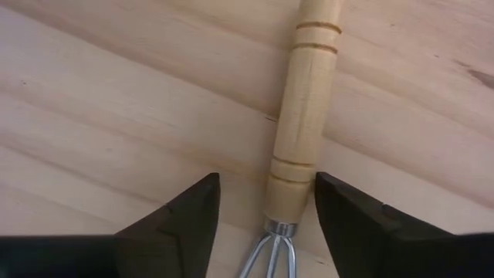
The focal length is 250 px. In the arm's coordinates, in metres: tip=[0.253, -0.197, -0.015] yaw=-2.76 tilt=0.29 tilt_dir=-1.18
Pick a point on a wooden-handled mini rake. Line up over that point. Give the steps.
Wooden-handled mini rake: pixel (305, 115)
Going straight down, the gripper lands at: (268, 183)
Gap right in the picture ≈ 0.012 m
Gap up in the picture ≈ 0.029 m
Picture right, in the arm's axes = (cos(yaw), sin(yaw)) = (cos(-2.76), sin(-2.76)) = (-0.928, -0.372)
Picture up, in the arm's axes = (-sin(yaw), cos(yaw)) = (0.372, -0.928)
Move = gap right × picture right + gap up × picture up = 0.012 × (-0.928, -0.372) + 0.029 × (0.372, -0.928) = (0.000, -0.031) m
Goal = tip + move = (0.253, -0.197) + (0.000, -0.031) = (0.253, -0.228) m
Length of the move = √(0.000² + (-0.031)²) = 0.031 m
Lined up before moving (within 0.02 m)? 0.031 ≥ 0.02, so no
